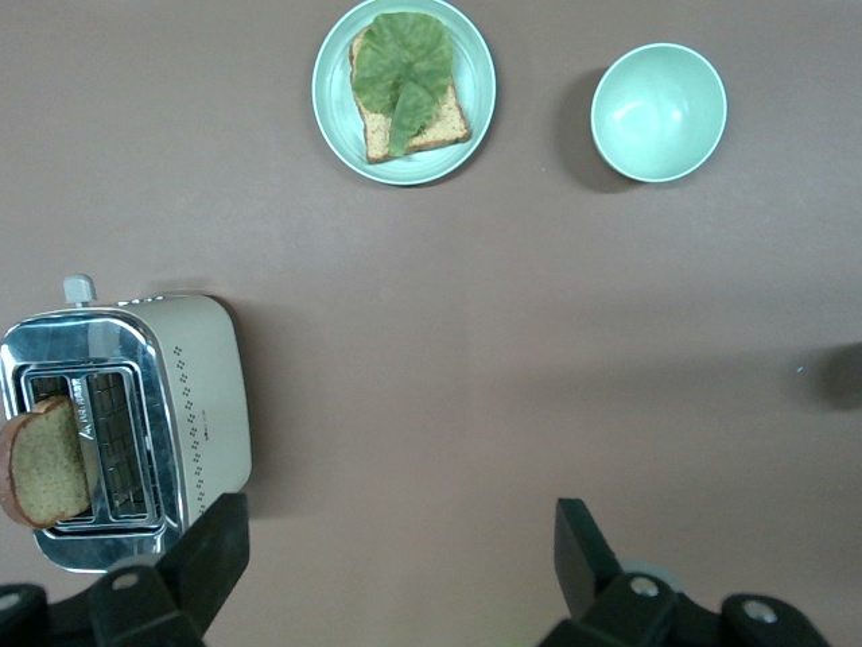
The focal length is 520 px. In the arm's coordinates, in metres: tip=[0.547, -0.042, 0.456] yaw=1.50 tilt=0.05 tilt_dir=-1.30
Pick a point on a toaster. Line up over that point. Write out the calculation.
Toaster: pixel (148, 370)
Where the gripper would land: (445, 341)
Gap right in the image ≈ -0.256 m
Gap up in the image ≈ 0.000 m
Image right, in the arm's axes = (cos(yaw), sin(yaw)) = (cos(1.50), sin(1.50)) = (0.071, 0.997)
Image up, in the arm's axes = (-sin(yaw), cos(yaw)) = (-0.997, 0.071)
Move = gap right · image right + gap up · image up = -0.256 · (0.071, 0.997) + 0.000 · (-0.997, 0.071) = (-0.018, -0.255) m
New position = tip + move = (0.547, -0.042) + (-0.018, -0.255) = (0.529, -0.297) m
Distance to move = √((-0.018)² + (-0.255)²) = 0.256 m
Lined up before the move (within 0.02 m)? 0.256 ≥ 0.02, so no
